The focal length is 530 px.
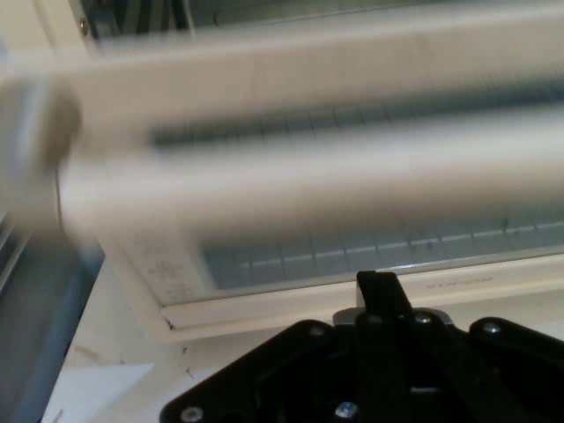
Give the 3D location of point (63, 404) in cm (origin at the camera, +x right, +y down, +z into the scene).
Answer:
(-15.6, 13.8, 38.2)

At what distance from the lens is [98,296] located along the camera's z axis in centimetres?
45.0

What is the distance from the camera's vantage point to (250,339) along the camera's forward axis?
0.407 metres

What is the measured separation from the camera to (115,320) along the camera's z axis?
43.0cm

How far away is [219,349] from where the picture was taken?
0.405 meters

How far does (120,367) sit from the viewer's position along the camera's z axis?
39.9cm

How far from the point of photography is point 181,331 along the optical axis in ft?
1.067

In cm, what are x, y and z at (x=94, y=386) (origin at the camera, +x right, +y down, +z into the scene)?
(-13.6, 12.8, 39.0)

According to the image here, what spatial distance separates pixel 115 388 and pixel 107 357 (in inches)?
1.11

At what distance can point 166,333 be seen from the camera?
32.4 centimetres

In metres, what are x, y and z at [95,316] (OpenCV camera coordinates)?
(-0.151, 0.086, 0.434)

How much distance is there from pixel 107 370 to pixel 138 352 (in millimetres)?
25

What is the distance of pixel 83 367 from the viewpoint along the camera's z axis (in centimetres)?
40.1

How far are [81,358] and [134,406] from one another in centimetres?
6.3

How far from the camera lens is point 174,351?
406mm
